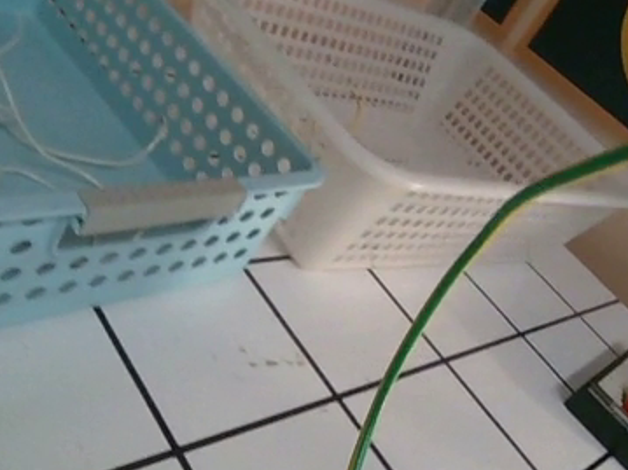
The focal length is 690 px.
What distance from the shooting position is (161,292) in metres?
0.355

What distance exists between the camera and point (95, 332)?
315mm

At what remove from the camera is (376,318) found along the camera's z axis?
43.0 cm

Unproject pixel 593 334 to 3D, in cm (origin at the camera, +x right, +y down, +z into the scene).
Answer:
(23.0, 8.2, 55.9)

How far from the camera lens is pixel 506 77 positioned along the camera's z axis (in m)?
0.653

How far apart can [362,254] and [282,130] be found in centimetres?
10.4

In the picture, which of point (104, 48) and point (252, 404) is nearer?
point (252, 404)

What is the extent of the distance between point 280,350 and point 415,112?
392 mm

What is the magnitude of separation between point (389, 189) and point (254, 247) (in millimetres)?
81

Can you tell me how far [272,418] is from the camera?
32.6cm

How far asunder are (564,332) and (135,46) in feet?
1.232

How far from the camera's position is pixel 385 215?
387 millimetres

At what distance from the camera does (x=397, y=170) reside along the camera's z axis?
1.128 feet

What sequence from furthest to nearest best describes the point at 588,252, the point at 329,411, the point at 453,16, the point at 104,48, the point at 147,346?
the point at 453,16
the point at 588,252
the point at 104,48
the point at 329,411
the point at 147,346

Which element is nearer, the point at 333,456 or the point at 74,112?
the point at 333,456

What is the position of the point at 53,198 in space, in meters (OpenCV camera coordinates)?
(-0.091, -0.013, 0.243)

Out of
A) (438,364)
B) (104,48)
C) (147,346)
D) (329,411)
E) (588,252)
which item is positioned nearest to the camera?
(147,346)

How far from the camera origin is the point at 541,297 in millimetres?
563

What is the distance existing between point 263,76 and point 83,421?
222 mm

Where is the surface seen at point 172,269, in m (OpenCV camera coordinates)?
(-0.070, 0.017, 0.341)

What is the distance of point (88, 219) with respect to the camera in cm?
25.0

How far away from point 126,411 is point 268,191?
0.115m

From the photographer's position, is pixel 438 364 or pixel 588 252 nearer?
pixel 438 364
